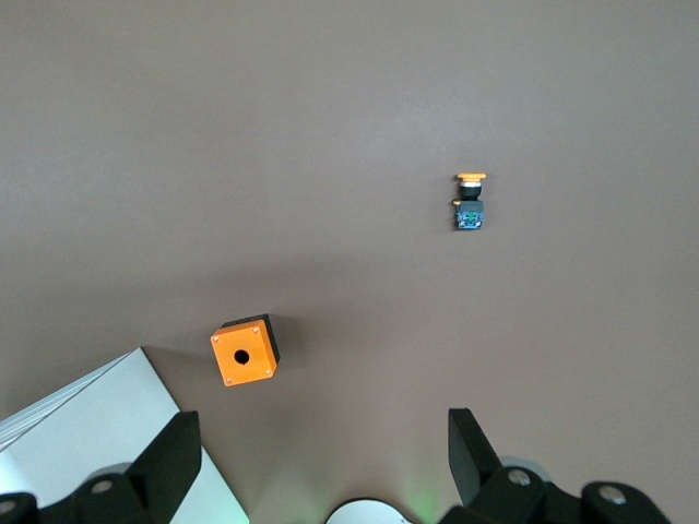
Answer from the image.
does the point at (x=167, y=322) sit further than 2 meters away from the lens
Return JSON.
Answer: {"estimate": false}
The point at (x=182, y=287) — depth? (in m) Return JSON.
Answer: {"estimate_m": 0.643}
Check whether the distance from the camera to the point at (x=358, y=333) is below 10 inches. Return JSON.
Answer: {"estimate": false}
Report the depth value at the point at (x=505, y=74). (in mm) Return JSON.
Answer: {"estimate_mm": 576}
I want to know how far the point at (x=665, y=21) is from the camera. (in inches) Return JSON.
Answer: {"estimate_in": 22.0}
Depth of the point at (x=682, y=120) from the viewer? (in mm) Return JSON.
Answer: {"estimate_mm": 582}
